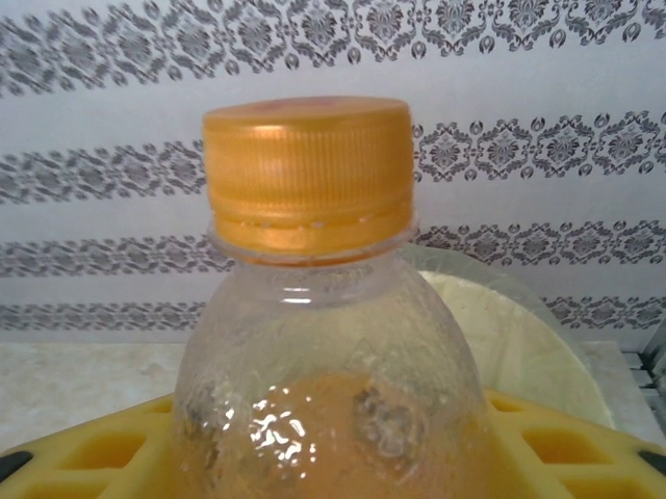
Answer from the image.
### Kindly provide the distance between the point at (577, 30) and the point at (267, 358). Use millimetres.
419

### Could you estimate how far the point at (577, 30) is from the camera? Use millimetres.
352

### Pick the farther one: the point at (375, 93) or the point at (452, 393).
point at (375, 93)

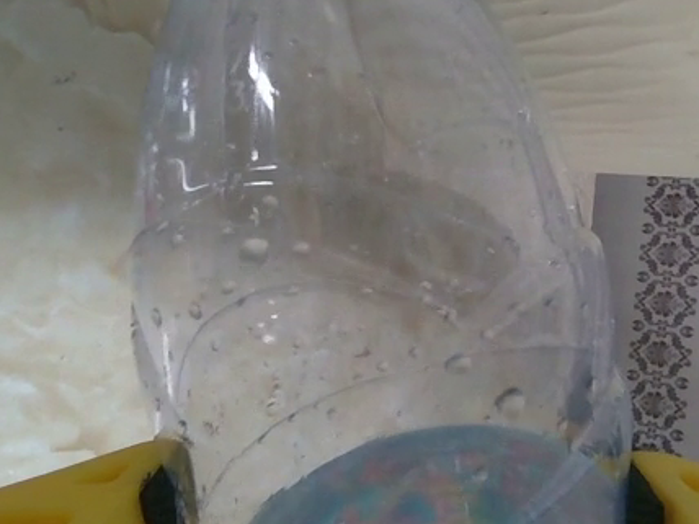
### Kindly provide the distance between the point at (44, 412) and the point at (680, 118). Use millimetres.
317

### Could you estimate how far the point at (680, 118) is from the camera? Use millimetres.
301

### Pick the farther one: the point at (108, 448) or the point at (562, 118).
point at (562, 118)

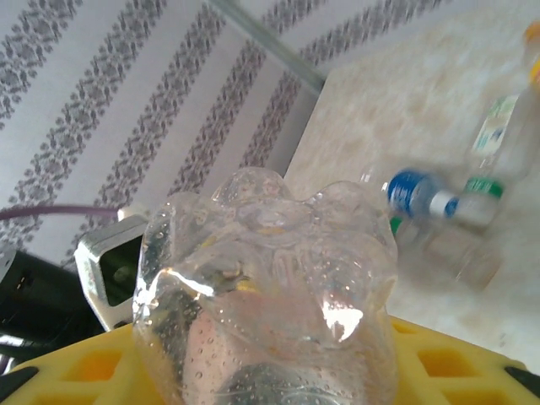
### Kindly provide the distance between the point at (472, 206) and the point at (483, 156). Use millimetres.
62

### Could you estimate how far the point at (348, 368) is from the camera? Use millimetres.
65

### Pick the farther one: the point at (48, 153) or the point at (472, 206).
point at (48, 153)

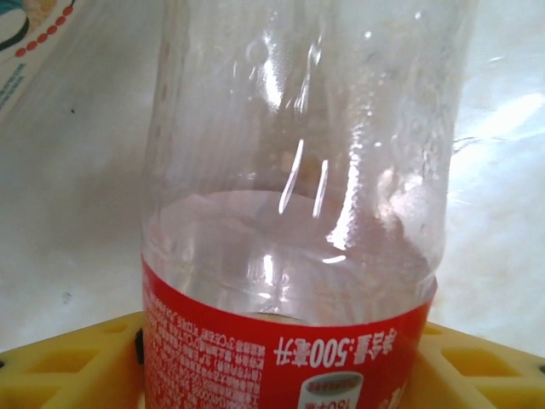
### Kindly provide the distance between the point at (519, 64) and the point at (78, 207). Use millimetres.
150

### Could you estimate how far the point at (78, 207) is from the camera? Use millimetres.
119

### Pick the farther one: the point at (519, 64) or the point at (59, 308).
point at (59, 308)

